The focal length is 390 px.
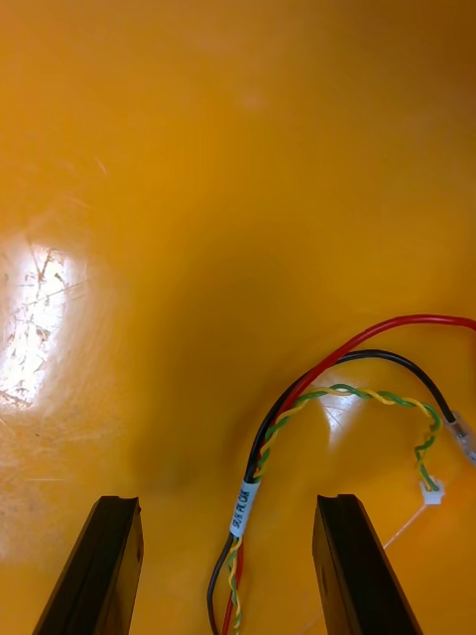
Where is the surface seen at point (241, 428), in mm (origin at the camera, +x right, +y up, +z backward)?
(3, -29, -104)

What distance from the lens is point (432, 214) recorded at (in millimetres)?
82

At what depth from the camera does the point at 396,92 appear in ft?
0.239

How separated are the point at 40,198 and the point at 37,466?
0.073 m

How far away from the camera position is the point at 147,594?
13.3cm

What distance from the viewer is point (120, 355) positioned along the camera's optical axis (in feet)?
0.307

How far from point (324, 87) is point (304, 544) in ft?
0.417

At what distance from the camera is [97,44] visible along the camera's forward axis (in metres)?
0.068

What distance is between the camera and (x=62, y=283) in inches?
3.37

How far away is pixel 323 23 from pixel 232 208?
3.6 centimetres

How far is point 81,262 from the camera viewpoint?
0.275 ft

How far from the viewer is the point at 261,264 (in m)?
0.086

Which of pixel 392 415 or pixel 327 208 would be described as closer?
pixel 327 208

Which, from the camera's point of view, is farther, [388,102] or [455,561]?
[455,561]

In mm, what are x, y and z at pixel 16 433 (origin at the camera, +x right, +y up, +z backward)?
(-56, -30, -102)

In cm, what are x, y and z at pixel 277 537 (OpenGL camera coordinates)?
(1.5, -7.0, -12.3)

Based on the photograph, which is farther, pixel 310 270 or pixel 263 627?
pixel 263 627

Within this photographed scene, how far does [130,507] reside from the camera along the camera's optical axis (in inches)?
3.78

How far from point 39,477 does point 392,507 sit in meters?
0.104

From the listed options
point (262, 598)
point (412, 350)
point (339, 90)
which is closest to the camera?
point (339, 90)

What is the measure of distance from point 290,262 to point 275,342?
2.0cm

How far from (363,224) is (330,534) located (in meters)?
0.068

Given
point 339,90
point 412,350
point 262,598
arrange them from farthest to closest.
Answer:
point 262,598, point 412,350, point 339,90
